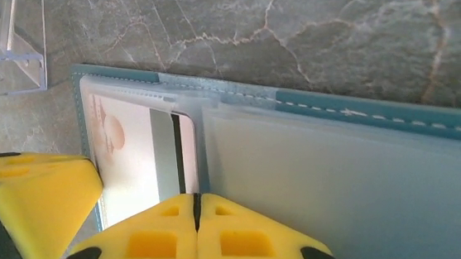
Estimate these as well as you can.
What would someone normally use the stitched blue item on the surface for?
It looks like a card holder or wallet, normally used to keep cards protected and together.
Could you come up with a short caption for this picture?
Yellow gripper over an open card holder
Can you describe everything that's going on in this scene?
Yellow gripper fingers reach in from the bottom and left over an open blue holder with clear plastic sleeves and light stitching. A pale card with a dark stripe sits in the left sleeve, while the right one looks empty. The holder lies on a grey, marble-patterned surface, with part of a clear plastic object in the upper left corner.
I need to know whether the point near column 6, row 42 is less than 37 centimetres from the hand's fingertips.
yep
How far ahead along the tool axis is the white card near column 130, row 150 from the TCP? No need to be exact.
approximately 2 centimetres
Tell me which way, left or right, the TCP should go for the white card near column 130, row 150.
left
